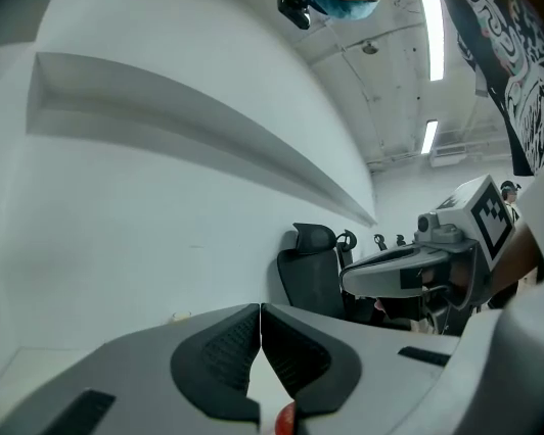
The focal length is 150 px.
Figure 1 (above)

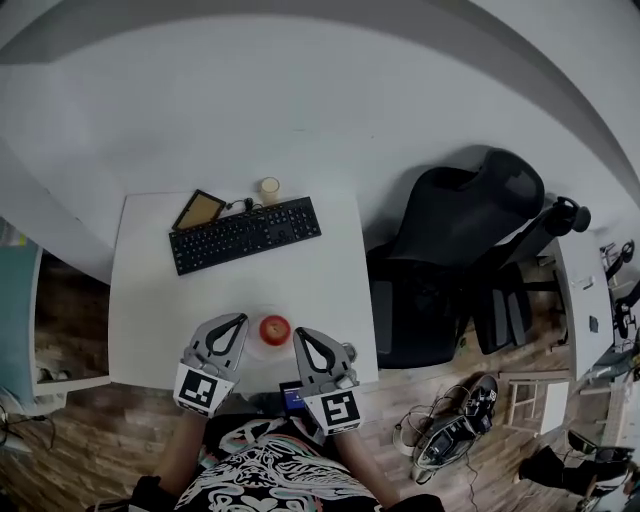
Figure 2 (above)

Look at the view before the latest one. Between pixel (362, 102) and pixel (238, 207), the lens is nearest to pixel (238, 207).
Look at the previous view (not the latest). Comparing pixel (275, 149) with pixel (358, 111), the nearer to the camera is pixel (275, 149).
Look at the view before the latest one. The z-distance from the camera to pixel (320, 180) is 43.7 in.
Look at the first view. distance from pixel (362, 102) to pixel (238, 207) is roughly 107.7 in
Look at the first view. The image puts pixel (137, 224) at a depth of 13.6 in.
